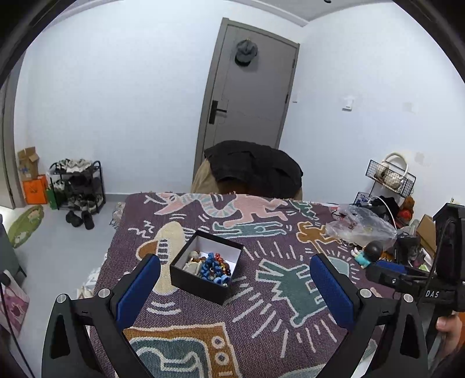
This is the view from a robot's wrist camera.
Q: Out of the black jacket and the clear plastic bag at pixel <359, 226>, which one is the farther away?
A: Given the black jacket and the clear plastic bag at pixel <359, 226>, the farther one from the lens is the black jacket.
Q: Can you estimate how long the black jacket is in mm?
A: In the real world, the longest dimension of the black jacket is about 489 mm.
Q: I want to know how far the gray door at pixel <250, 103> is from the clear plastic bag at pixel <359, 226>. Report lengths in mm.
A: Straight-line distance, the gray door at pixel <250, 103> to the clear plastic bag at pixel <359, 226>: 1570 mm.
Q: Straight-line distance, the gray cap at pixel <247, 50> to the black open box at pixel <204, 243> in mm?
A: The straight-line distance between the gray cap at pixel <247, 50> and the black open box at pixel <204, 243> is 1677 mm.
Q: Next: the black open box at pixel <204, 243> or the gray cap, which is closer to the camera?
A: Looking at the black open box at pixel <204, 243> and the gray cap, the camera sits closer to the black open box.
